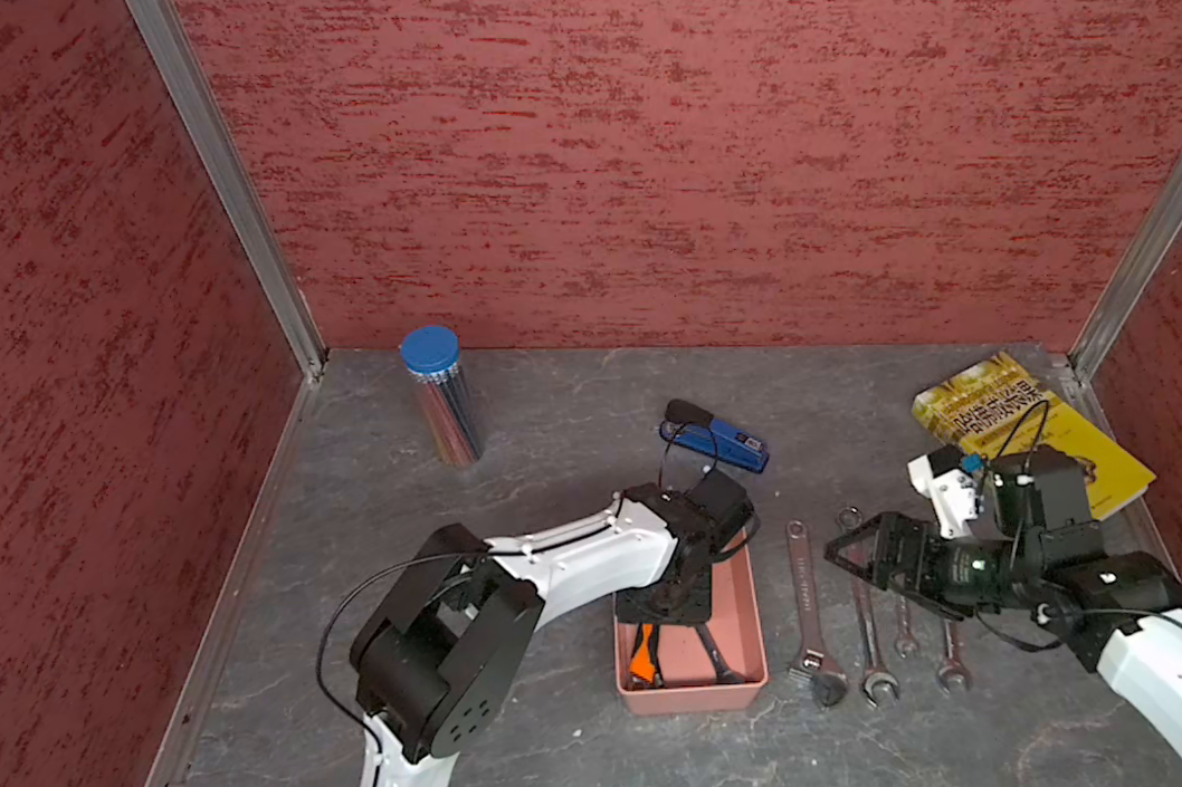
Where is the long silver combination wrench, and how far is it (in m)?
(814, 654), 0.927 m
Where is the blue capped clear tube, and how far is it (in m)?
(430, 354), 0.954 m
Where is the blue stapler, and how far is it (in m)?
(680, 421), 1.124 m
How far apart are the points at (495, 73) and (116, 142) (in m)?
0.40
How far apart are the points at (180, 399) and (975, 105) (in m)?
1.00
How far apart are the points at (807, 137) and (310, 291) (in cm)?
73.4
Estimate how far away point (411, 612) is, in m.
0.53
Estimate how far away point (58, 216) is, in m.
0.75
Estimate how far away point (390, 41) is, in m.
0.90
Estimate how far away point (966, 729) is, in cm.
88.5
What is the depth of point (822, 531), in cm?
104.0
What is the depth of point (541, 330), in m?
1.25
